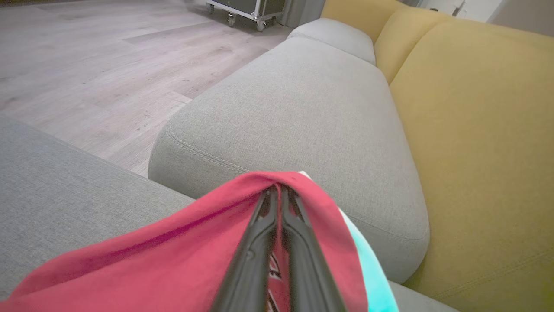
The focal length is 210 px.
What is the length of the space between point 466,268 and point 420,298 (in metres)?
0.153

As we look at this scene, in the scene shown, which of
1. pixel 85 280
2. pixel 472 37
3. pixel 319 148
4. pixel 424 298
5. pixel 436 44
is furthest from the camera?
pixel 436 44

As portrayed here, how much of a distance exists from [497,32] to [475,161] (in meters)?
0.461

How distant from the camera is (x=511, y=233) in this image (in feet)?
0.961

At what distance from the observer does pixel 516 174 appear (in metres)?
0.316

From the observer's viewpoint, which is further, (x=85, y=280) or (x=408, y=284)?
(x=408, y=284)

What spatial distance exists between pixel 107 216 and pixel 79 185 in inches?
2.21

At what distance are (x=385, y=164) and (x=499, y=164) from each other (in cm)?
18.3

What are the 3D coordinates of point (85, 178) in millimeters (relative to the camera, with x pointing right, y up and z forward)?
(-213, -6, 232)

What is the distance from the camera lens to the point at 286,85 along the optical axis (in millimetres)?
558

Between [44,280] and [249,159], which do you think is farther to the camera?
[249,159]

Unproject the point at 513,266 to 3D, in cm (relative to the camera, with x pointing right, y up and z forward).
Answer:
(34.1, -13.5, 28.7)

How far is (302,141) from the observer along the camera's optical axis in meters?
0.415

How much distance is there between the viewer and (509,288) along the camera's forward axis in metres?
0.299

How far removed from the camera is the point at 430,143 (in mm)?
560

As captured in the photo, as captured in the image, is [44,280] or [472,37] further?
[472,37]

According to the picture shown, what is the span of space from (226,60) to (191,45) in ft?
0.929

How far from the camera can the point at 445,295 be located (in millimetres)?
368

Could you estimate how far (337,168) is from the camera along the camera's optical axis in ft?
1.295

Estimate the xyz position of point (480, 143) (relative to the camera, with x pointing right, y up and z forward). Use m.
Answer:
(0.402, 0.059, 0.408)

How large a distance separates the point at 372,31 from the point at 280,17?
1.396m

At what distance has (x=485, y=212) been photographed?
340 millimetres

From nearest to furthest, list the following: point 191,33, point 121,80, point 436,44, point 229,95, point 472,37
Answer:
point 229,95, point 472,37, point 436,44, point 121,80, point 191,33
